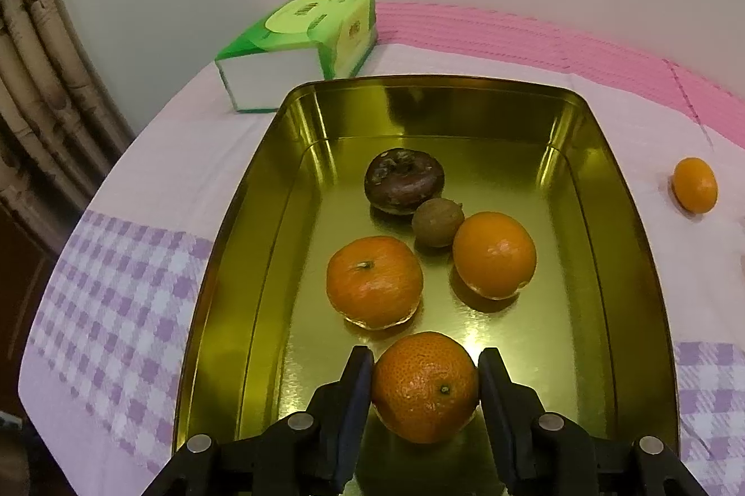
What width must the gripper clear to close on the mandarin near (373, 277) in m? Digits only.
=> 0.040
